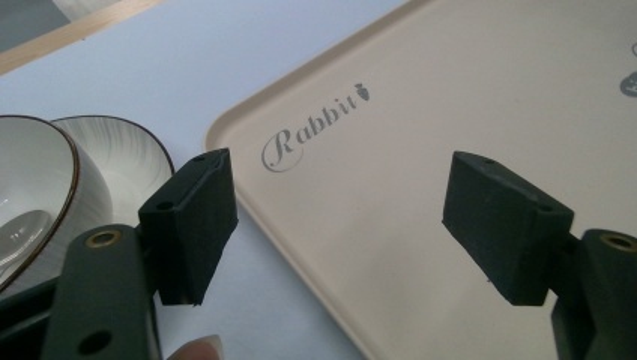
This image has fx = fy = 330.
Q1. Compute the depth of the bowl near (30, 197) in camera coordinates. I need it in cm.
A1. 17.8 cm

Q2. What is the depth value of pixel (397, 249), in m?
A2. 0.181 m

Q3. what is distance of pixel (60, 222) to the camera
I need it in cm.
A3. 12.7 cm

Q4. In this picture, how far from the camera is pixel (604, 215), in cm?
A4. 17.9 cm

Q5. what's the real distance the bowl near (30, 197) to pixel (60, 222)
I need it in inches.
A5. 3.0 in

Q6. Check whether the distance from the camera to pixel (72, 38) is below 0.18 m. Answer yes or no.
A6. no

